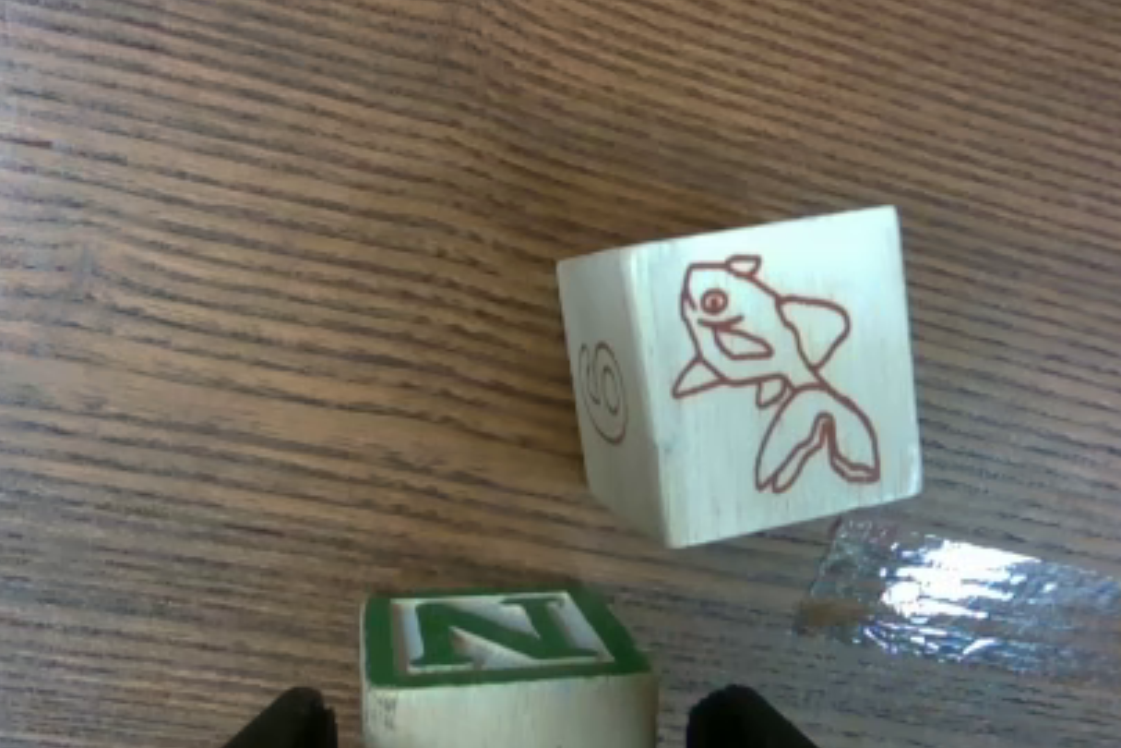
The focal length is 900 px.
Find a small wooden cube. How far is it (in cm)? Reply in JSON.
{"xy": [737, 328], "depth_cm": 8.9}
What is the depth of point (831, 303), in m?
0.090
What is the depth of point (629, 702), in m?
0.088
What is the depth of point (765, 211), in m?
0.120
